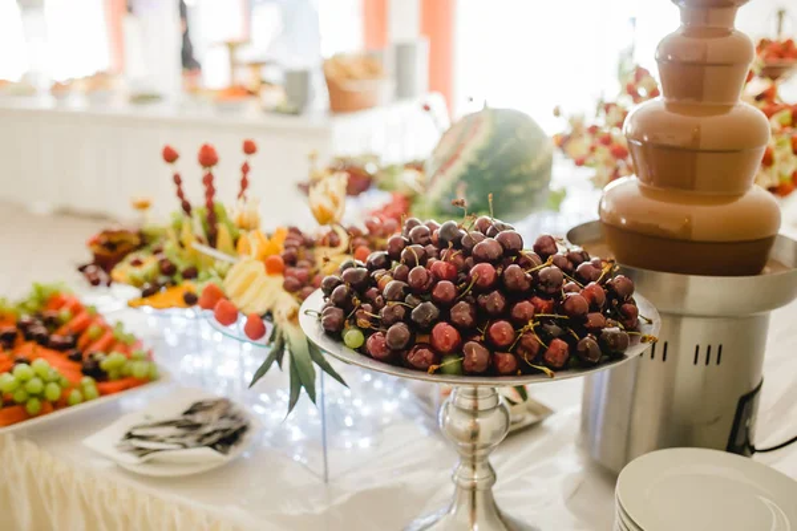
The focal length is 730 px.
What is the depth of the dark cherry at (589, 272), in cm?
59.7
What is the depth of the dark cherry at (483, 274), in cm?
54.5
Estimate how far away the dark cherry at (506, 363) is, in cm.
52.0
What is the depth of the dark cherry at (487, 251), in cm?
56.0
